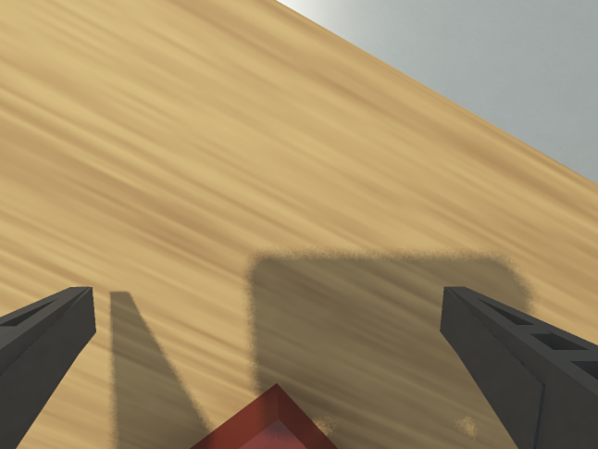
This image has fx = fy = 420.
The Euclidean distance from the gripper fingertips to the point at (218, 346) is 0.029 m.
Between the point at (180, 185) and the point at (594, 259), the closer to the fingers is the point at (180, 185).
